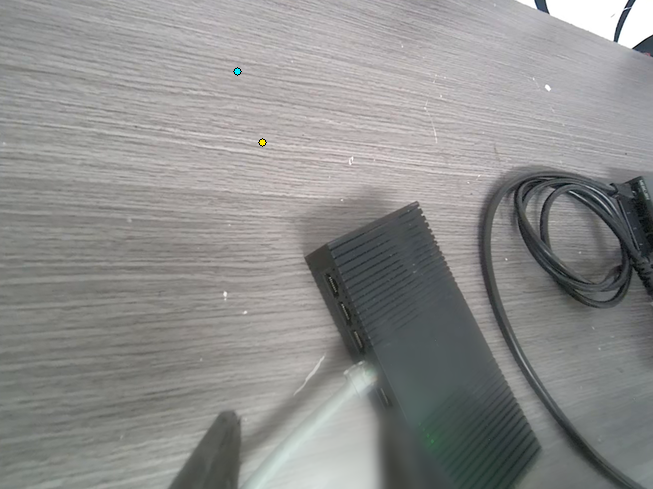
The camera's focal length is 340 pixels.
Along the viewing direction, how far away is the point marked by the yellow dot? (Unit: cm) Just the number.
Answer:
19.5
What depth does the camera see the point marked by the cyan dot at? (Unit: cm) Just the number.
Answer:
20.1
